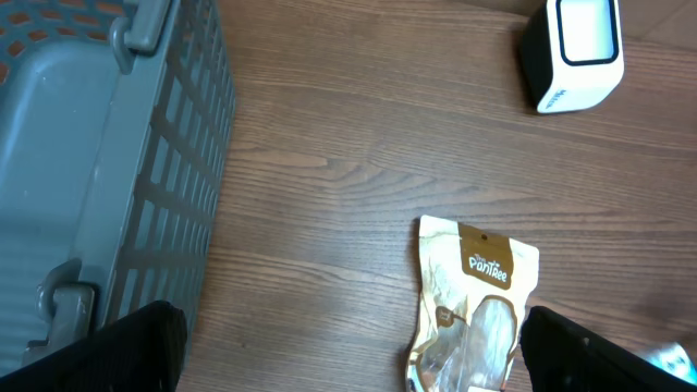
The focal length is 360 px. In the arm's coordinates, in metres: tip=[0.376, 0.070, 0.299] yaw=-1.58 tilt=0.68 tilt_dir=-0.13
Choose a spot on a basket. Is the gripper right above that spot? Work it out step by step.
Basket: pixel (95, 227)
Where the gripper would land: (321, 286)
Error right in the image ≈ -0.098 m
Error up in the image ≈ 0.030 m
Image right, in the arm's axes = (cos(yaw), sin(yaw)) = (cos(-1.58), sin(-1.58)) = (-0.009, -1.000)
Image up, in the arm's axes = (-sin(yaw), cos(yaw)) = (1.000, -0.009)
Move = error right × image right + error up × image up = -0.098 × (-0.009, -1.000) + 0.030 × (1.000, -0.009) = (0.031, 0.098) m
Target = tip + move = (0.376, 0.070) + (0.031, 0.098) = (0.407, 0.168) m
Length of the move = √(0.031² + 0.098²) = 0.103 m
Lined up (within 0.02 m)? 0.103 ≥ 0.02, so no
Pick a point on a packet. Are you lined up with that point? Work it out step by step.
Packet: pixel (477, 265)
Where the gripper would land: (321, 286)
Error right in the image ≈ 0.162 m
Error up in the image ≈ 0.023 m
Image right, in the arm's axes = (cos(yaw), sin(yaw)) = (cos(-1.58), sin(-1.58)) = (-0.009, -1.000)
Image up, in the arm's axes = (-sin(yaw), cos(yaw)) = (1.000, -0.009)
Move = error right × image right + error up × image up = 0.162 × (-0.009, -1.000) + 0.023 × (1.000, -0.009) = (0.022, -0.162) m
Target = tip + move = (0.376, 0.070) + (0.022, -0.162) = (0.398, -0.092) m
Length of the move = √(0.022² + (-0.162)²) = 0.163 m
Lined up (within 0.02 m)? 0.163 ≥ 0.02, so no
